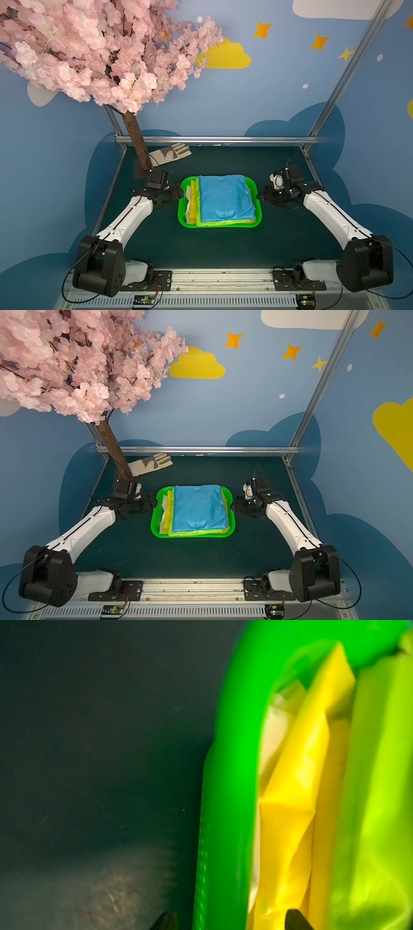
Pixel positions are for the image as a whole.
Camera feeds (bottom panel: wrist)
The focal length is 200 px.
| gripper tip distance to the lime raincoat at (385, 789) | 0.085 meters |
